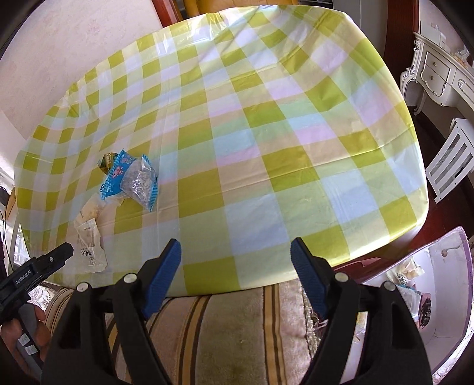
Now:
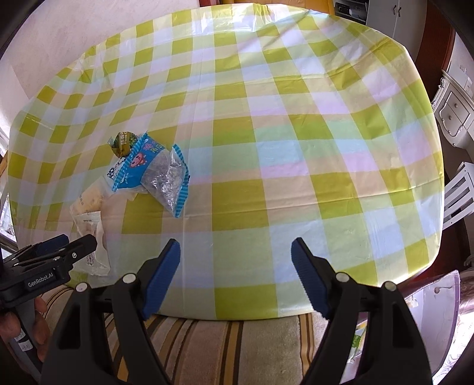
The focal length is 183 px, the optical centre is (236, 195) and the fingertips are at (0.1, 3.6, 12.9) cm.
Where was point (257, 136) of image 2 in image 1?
[214, 133]
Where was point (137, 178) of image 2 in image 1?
[117, 185]
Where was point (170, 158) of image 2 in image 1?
[141, 165]
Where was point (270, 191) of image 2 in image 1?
[225, 176]
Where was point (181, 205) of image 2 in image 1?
[153, 201]
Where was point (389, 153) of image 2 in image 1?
[349, 119]
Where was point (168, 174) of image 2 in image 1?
[139, 177]
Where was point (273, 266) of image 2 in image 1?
[230, 240]
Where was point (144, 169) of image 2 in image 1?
[122, 177]
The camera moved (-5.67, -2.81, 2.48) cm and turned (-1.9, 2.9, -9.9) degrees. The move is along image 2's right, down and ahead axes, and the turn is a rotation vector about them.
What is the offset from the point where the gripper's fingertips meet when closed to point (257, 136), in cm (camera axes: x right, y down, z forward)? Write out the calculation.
Match in image 1: (214, 133)
Lens distortion: small
With the camera's turn undone = (214, 133) rotated by (1.9, -2.9, 9.9) degrees = (216, 122)
Disparity in x = 216 − 257 = -41 px
Pixels from centre = 216 − 236 = -20 px
Depth = (focal length × move right − pixels from centre × move ahead) ÷ disparity = (183 × (-5.67) − (-20) × 2.48) ÷ (-41) = (-1037.61 − (-49.6)) ÷ (-41) = -988.01 ÷ (-41) = 24.1 cm
Right of the camera ≈ 2.9 cm
Down from the camera ≈ -8.1 cm
Offset = (right, down, depth) − fingertips = (2.9, -8.1, 24.1) − (0.1, 3.6, 12.9) = (2.8, -11.7, 11.2) cm
Between the fingers? no
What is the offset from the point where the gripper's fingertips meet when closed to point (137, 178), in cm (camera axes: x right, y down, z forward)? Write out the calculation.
Match in image 1: (117, 185)
Lens distortion: too large to triangulate
Depth by eye ≈ 16.4 cm
Right of the camera ≈ -10.0 cm
Down from the camera ≈ -1.6 cm
Offset = (right, down, depth) − fingertips = (-10.0, -1.6, 16.4) − (0.1, 3.6, 12.9) = (-10.1, -5.2, 3.5) cm
Between the fingers? no
